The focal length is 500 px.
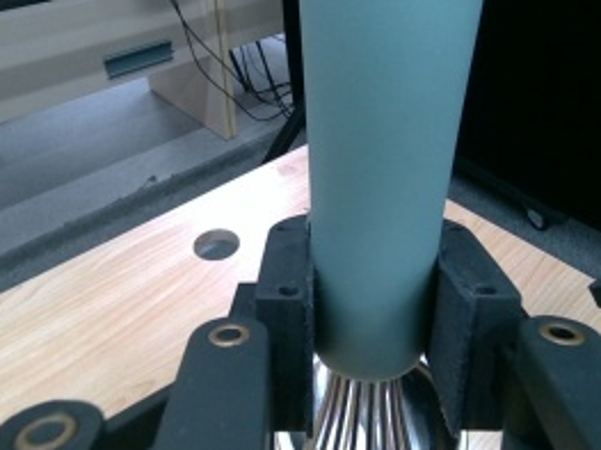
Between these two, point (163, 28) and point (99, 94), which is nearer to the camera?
point (163, 28)

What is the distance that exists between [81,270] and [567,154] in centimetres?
118.3

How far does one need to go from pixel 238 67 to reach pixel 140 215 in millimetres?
680

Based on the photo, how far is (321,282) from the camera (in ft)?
0.29

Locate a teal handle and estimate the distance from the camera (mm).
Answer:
[387, 149], 71 mm

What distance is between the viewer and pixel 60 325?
0.46 m

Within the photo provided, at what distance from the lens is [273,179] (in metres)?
0.62

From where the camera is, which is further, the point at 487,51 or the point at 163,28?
the point at 163,28

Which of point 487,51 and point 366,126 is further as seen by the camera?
point 487,51

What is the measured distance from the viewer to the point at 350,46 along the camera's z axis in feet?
0.21

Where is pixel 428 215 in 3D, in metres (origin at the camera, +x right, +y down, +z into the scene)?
(0.021, -0.001, 0.079)

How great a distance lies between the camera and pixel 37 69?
1.27 meters

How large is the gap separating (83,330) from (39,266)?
100.2cm

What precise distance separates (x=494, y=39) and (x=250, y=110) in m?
0.96

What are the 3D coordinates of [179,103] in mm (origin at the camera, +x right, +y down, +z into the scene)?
(-466, -468, 1931)

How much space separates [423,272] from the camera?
86mm

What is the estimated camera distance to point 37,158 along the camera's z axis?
169.6cm

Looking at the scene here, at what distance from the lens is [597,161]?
118.8cm
